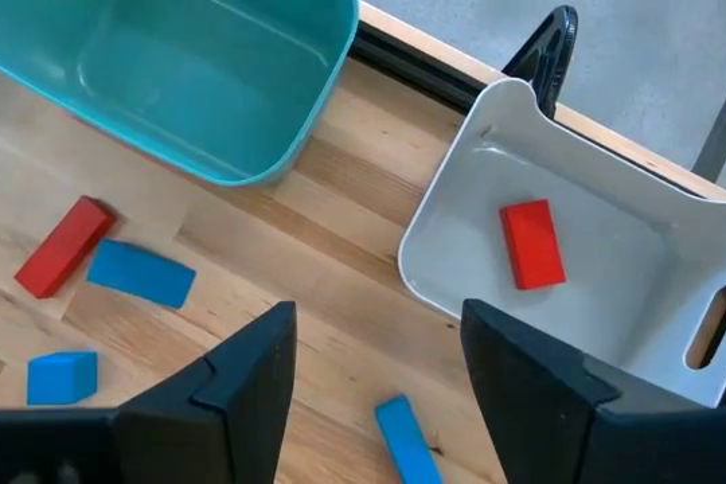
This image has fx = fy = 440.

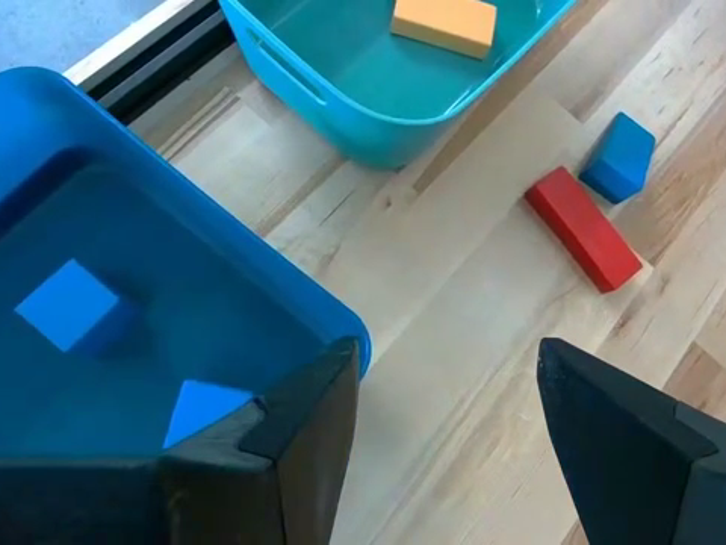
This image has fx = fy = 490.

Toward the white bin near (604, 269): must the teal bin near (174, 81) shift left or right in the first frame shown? right
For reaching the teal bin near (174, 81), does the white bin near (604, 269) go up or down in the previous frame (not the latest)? up
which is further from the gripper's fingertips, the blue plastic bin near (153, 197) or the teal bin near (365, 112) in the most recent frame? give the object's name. the blue plastic bin
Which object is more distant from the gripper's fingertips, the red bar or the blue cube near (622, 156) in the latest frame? the blue cube
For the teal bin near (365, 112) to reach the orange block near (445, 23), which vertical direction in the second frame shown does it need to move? up
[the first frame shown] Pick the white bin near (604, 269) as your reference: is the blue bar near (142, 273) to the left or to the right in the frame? left
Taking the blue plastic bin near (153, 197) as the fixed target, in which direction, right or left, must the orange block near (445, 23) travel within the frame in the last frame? left
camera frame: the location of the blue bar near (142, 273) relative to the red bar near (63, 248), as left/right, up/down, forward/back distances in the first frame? 5.4 cm to the right, 1.8 cm down, 0.2 cm forward
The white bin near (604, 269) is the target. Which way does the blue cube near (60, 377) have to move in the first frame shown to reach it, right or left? right
